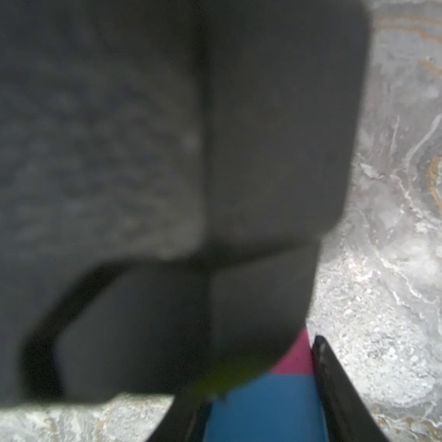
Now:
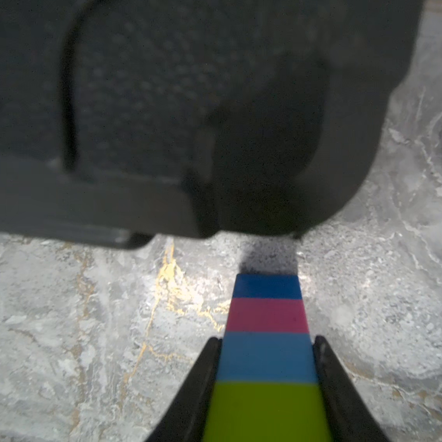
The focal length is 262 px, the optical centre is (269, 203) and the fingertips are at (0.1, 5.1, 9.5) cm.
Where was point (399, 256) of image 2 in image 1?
[378, 293]
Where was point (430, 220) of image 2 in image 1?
[410, 256]
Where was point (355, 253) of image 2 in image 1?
[331, 293]
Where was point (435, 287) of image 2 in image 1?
[418, 321]
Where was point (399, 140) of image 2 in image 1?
[372, 175]
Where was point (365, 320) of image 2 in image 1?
[346, 356]
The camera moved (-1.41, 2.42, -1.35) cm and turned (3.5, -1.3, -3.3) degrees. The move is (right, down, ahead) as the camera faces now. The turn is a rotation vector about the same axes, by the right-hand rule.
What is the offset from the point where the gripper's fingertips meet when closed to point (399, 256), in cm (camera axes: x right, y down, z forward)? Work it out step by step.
In image 1: (378, 293)
Lens distortion: small
Corrected for the turn = (378, 293) rotated by (-3.5, 1.3, 3.3) degrees = (382, 319)
Shift in y = 319 - 256 = 63 px
Pixels from centre = 319 - 203 = 116 px
Depth = (focal length * move down - pixels from centre * move ahead) / shift = (262 * 2.42 - 116 * (-1.35)) / 63 = (634.04 - (-156.6)) / 63 = 790.64 / 63 = 12.5 cm
Right of the camera ≈ 6.2 cm
Down from the camera ≈ 2.4 cm
Offset = (right, down, depth) - fingertips = (6.2, 2.4, 12.5) - (0.1, 5.1, 9.5) = (6.1, -2.7, 3.0) cm
Between the fingers? no
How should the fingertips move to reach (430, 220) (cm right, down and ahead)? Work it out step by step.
In image 1: (410, 256)
Lens distortion: small
Corrected for the turn = (410, 256) rotated by (-3.5, 1.3, 3.3) degrees = (416, 282)
Shift in y = 282 - 220 = 62 px
Pixels from centre = 282 - 203 = 79 px
Depth = (focal length * move down - pixels from centre * move ahead) / shift = (262 * 2.42 - 79 * (-1.35)) / 62 = (634.04 - (-106.65)) / 62 = 740.69 / 62 = 11.9 cm
Right of the camera = (x - centre x) * depth / focal length = (430 - 269) * 11.9 / 262 = 7.3 cm
Down from the camera = (y - centre y) * depth / focal length = (220 - 203) * 11.9 / 262 = 0.8 cm
Offset = (right, down, depth) - fingertips = (7.3, 0.8, 11.9) - (0.1, 5.1, 9.5) = (7.2, -4.3, 2.4) cm
Between the fingers? no
